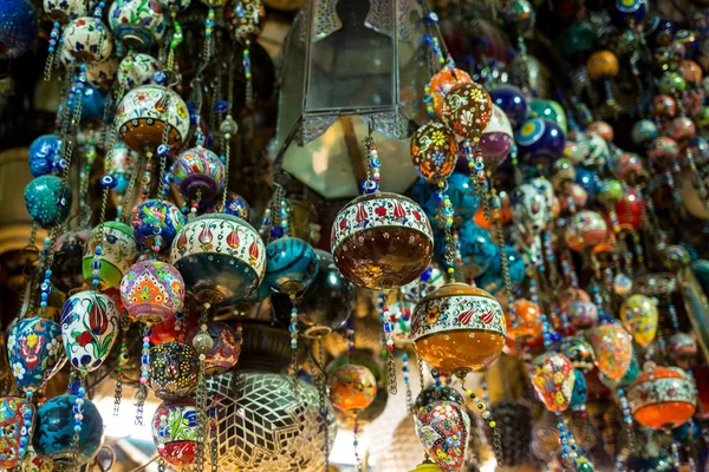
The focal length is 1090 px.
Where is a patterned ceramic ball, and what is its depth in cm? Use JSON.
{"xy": [64, 430], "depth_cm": 139.8}
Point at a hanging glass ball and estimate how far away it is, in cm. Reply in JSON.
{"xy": [382, 241], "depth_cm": 136.7}
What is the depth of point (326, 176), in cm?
185.7
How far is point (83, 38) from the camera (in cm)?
161.3
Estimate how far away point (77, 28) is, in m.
1.616
